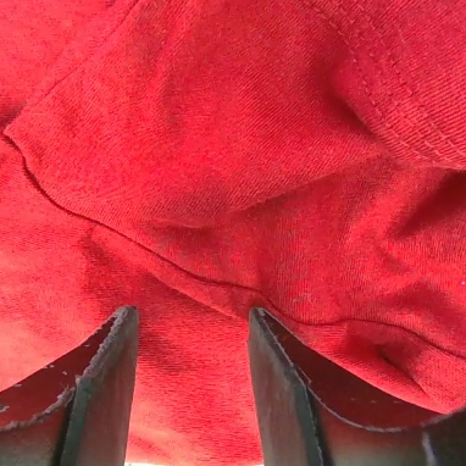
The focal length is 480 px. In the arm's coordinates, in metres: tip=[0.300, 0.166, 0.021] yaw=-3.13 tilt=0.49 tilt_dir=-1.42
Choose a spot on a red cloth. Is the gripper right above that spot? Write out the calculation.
Red cloth: pixel (336, 143)
Going straight down, the gripper lands at: (192, 310)
Error right in the picture ≈ 0.038 m
Error up in the picture ≈ 0.056 m
Picture right, in the arm's axes = (cos(yaw), sin(yaw)) = (cos(-3.13), sin(-3.13)) = (-1.000, -0.012)
Picture up, in the arm's axes = (-sin(yaw), cos(yaw)) = (0.012, -1.000)
Move = error right × picture right + error up × picture up = 0.038 × (-1.000, -0.012) + 0.056 × (0.012, -1.000) = (-0.037, -0.056) m
New position = tip + move = (0.300, 0.166) + (-0.037, -0.056) = (0.263, 0.110) m
Length of the move = √((-0.037)² + (-0.056)²) = 0.067 m
Lined up (within 0.02 m)? 0.067 ≥ 0.02, so no
